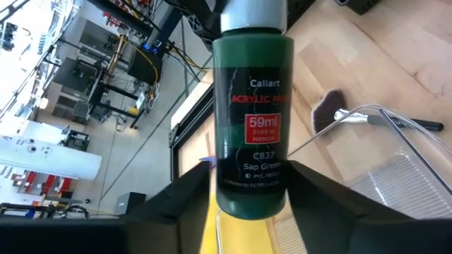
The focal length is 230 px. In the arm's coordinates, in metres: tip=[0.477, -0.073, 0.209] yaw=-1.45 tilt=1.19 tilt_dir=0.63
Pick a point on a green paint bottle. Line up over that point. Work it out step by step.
Green paint bottle: pixel (252, 106)
Going straight down, the gripper lands at: (249, 169)
Offset right in the picture ≈ 0.026 m
Offset up in the picture ≈ 0.010 m
Picture right, in the arm's axes = (cos(yaw), sin(yaw)) = (cos(-1.45), sin(-1.45)) = (0.121, -0.993)
Picture up, in the arm's axes = (-sin(yaw), cos(yaw)) = (0.993, 0.121)
Move = offset right × picture right + offset up × picture up = 0.026 × (0.121, -0.993) + 0.010 × (0.993, 0.121) = (0.013, -0.025) m
New position = tip + move = (0.477, -0.073) + (0.013, -0.025) = (0.490, -0.098) m
Distance to move = √(0.013² + (-0.025)²) = 0.028 m
Lined up to begin with (within 0.02 m)? 0.028 ≥ 0.02, so no
